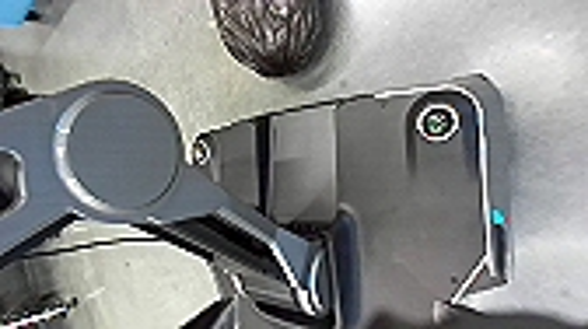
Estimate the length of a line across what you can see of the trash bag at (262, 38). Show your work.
True span ≈ 23.4 cm
Edge pixels: (222, 38), (316, 38)
Apparent span = 316 - 222 = 94 px
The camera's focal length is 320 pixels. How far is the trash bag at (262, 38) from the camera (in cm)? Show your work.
Depth = focal length · true span / apparent span = 320 · 23.4 / 94 = 79.7 cm
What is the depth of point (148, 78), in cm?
135.2
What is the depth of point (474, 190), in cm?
43.7
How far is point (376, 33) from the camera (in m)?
0.77
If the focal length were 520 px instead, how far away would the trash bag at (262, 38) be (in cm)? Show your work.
Depth = focal length · true span / apparent span = 520 · 23.4 / 94 = 129.4 cm
